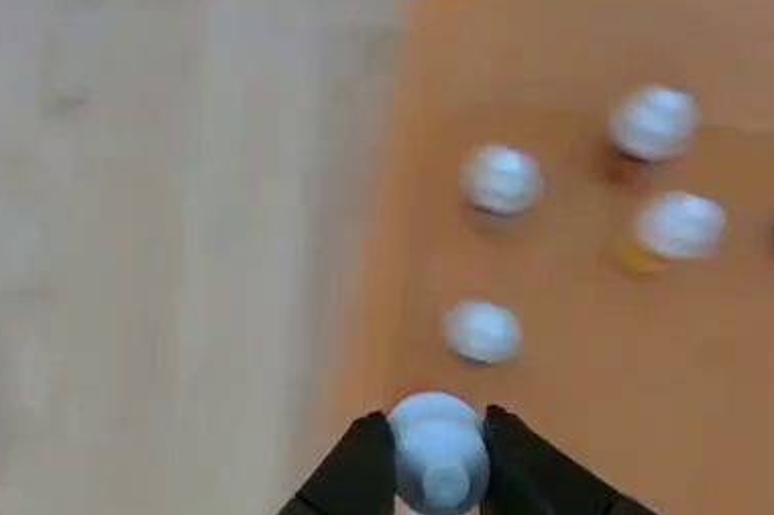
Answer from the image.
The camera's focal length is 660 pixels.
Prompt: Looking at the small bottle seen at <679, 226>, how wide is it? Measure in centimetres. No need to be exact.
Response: 2 centimeters.

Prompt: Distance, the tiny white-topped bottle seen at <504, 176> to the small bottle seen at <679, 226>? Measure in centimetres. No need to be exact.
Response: 5 centimeters.

